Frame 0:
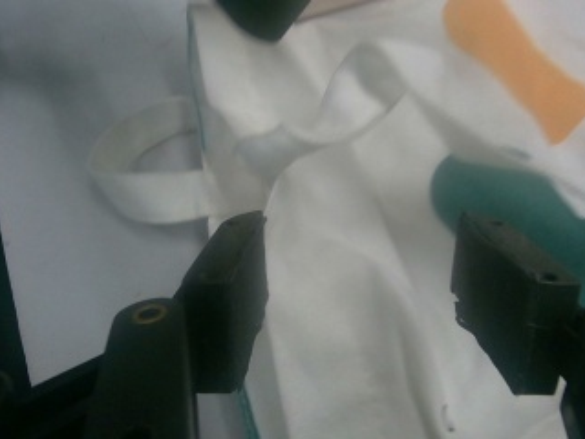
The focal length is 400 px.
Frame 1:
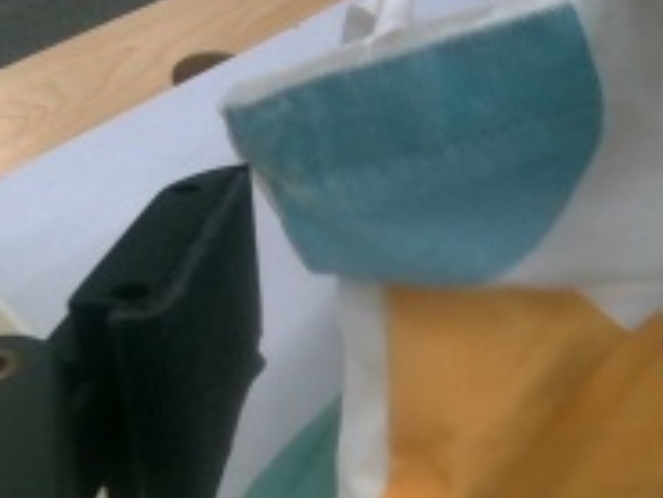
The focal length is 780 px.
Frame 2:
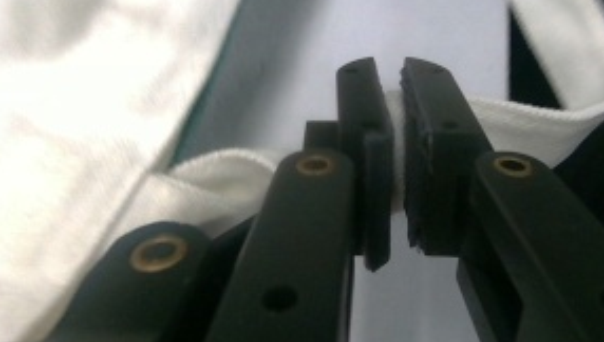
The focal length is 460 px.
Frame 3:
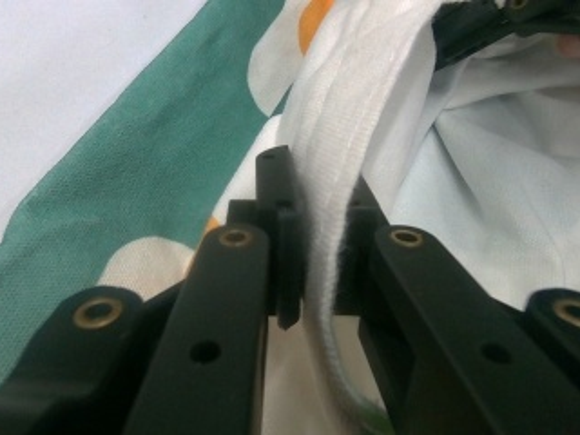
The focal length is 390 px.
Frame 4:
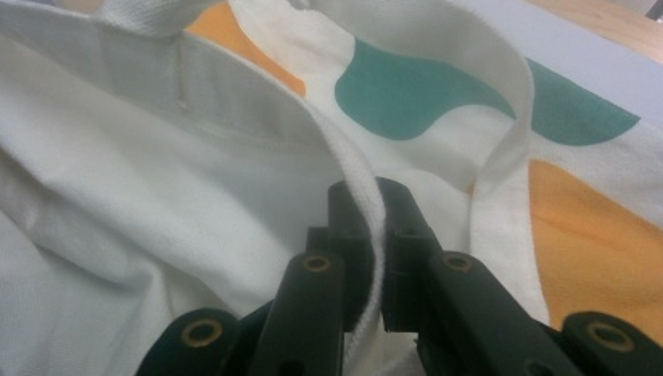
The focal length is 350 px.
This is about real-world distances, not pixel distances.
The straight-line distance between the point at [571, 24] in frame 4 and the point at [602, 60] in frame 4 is 1.8 inches.
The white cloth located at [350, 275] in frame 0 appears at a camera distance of 6.3 inches.
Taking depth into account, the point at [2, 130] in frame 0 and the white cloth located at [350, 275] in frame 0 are 8.7 inches apart.
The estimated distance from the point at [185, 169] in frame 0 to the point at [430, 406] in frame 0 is 6.5 inches.
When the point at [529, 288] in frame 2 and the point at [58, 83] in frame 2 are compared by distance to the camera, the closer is the point at [529, 288] in frame 2.
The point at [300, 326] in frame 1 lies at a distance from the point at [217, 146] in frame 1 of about 4.9 inches.
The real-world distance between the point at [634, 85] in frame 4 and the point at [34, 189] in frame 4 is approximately 13.6 inches.
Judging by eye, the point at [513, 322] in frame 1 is 8.5 inches from the camera.
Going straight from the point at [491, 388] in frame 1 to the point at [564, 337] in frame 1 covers 1.0 inches.
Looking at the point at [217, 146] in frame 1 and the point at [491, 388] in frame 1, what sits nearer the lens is the point at [491, 388] in frame 1.
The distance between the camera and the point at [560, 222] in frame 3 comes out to 6.2 inches.
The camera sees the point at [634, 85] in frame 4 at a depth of 9.5 inches.
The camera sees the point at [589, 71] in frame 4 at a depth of 9.8 inches.
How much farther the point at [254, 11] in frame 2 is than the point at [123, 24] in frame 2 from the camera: 1.2 inches.
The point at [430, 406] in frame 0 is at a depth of 5.1 inches.
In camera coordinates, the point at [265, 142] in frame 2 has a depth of 5.2 inches.
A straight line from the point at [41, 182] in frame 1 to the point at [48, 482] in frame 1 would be 13.8 inches long.
